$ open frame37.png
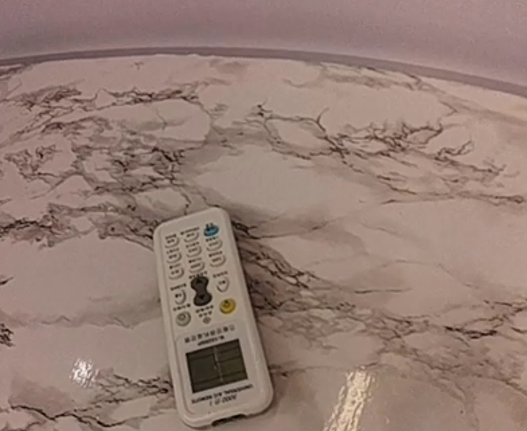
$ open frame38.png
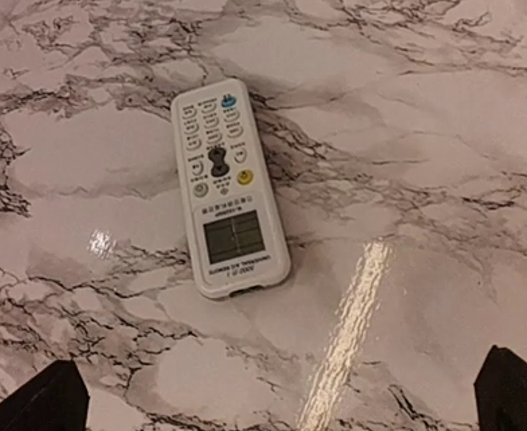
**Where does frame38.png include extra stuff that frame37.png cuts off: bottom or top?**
bottom

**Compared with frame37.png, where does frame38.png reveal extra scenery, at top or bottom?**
bottom

